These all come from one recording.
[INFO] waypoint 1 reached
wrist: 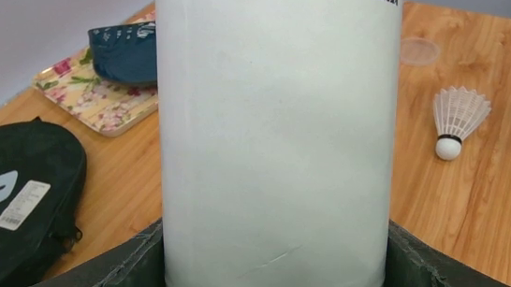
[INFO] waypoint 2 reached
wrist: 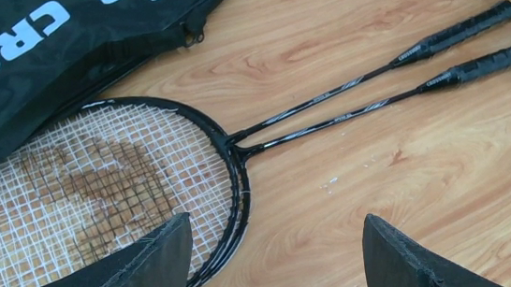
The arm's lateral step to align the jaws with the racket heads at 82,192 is 6.5 in to the left.
